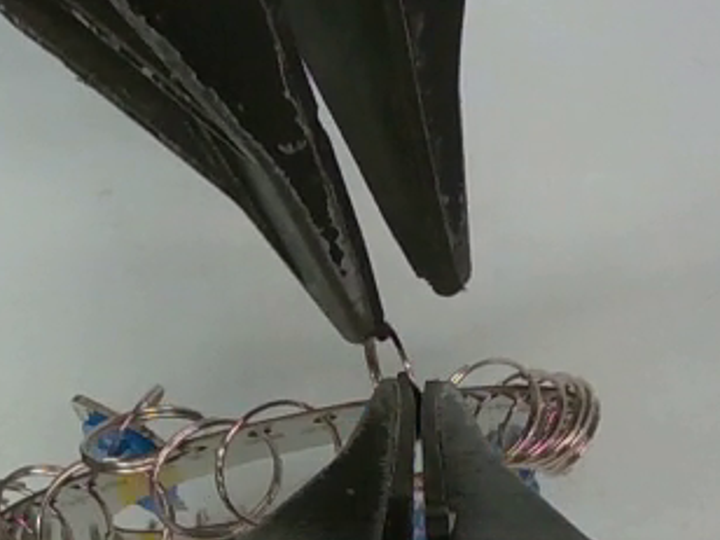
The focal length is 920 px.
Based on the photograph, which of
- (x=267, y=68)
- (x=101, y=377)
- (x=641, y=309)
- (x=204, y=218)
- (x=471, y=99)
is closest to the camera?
(x=267, y=68)

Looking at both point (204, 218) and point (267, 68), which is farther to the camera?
point (204, 218)

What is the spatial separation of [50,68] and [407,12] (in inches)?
11.63

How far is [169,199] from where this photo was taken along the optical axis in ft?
1.21

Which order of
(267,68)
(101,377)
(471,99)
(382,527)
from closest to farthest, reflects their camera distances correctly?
(382,527), (267,68), (101,377), (471,99)

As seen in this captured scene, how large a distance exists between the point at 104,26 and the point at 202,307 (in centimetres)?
22.7

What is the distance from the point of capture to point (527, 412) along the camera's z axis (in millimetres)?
204

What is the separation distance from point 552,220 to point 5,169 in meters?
0.23

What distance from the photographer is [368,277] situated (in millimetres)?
146

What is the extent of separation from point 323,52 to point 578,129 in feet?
1.01

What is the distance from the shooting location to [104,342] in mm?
337

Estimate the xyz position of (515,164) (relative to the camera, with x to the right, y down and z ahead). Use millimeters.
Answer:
(71, -48, 413)

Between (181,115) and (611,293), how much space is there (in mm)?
283

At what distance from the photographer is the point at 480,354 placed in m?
0.37

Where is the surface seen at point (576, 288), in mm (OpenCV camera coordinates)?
(94, 8, 393)

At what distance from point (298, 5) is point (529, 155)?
28.9 cm

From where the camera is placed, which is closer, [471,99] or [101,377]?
[101,377]

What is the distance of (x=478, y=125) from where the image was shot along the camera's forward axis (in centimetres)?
41.8

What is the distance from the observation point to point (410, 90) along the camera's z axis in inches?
5.05

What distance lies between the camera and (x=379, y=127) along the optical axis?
0.458 ft

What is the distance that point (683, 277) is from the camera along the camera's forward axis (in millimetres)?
408

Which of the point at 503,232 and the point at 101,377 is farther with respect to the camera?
the point at 503,232

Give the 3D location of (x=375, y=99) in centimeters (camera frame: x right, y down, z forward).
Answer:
(0.2, -2.5, 13.6)
